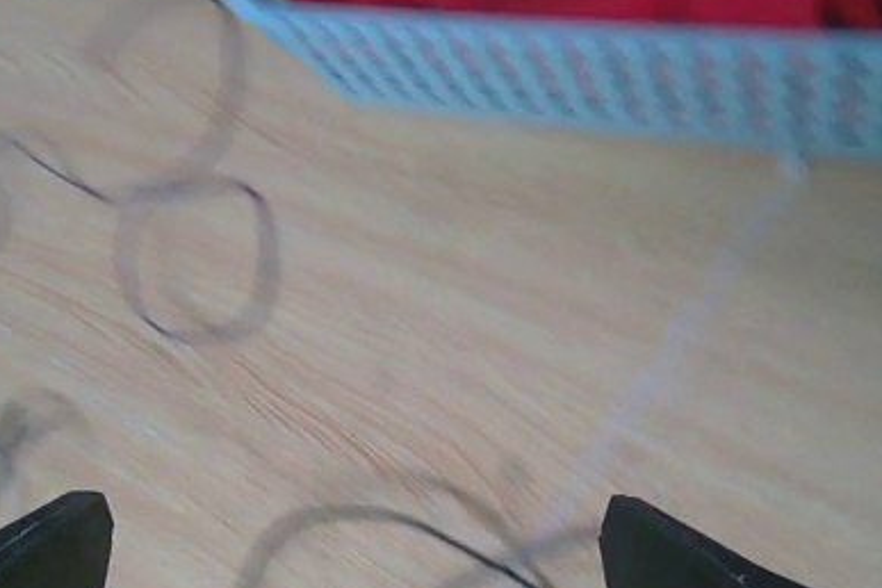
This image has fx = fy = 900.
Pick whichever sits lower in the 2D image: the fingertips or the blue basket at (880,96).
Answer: the fingertips
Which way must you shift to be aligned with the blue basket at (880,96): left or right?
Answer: right
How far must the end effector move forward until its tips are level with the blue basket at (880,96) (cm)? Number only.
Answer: 16.9
